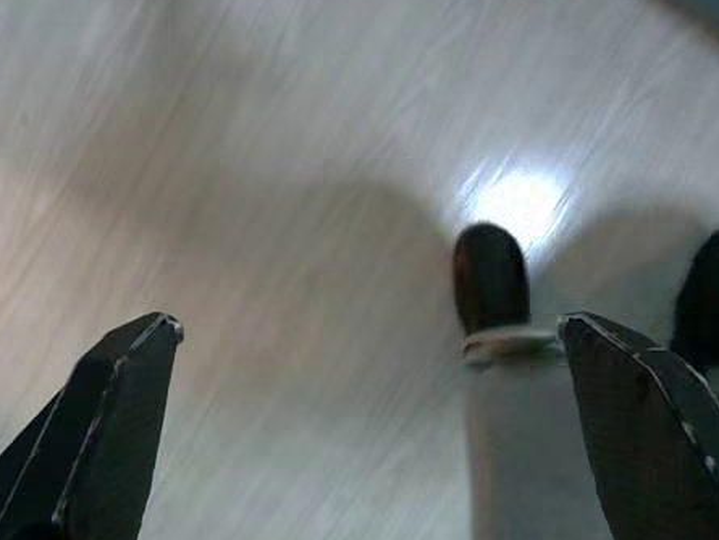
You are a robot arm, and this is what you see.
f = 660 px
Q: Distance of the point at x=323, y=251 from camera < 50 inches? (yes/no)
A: Yes.
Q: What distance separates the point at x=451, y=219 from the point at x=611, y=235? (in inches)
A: Straight line: 5.9 inches.
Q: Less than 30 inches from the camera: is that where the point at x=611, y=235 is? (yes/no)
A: Yes.
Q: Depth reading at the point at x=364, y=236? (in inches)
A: Depth: 25.2 inches.
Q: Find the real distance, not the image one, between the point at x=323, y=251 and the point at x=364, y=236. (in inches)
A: Approximately 1.7 inches.
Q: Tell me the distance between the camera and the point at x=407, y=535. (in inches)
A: Close to 27.3 inches.
